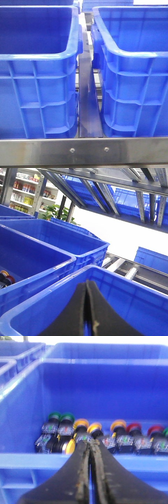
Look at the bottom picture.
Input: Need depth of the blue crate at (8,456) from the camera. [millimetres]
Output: 141 millimetres.
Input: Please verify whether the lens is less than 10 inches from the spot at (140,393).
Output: No.
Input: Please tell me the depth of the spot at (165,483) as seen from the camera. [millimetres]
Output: 156 millimetres.
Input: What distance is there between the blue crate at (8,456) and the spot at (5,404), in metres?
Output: 0.119 metres.
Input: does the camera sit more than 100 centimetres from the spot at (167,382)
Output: No.
